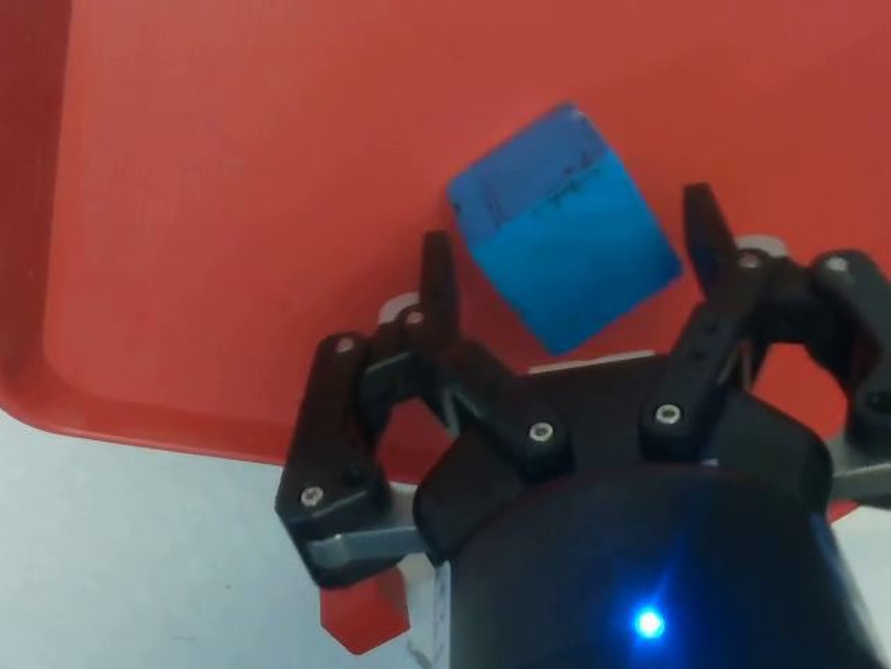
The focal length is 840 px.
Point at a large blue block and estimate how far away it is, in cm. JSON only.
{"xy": [558, 226], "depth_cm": 23.8}
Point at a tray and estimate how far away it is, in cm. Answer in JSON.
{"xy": [227, 170], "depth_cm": 26.6}
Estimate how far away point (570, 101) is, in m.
0.27
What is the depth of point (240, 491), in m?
0.34
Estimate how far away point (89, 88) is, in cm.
24.8
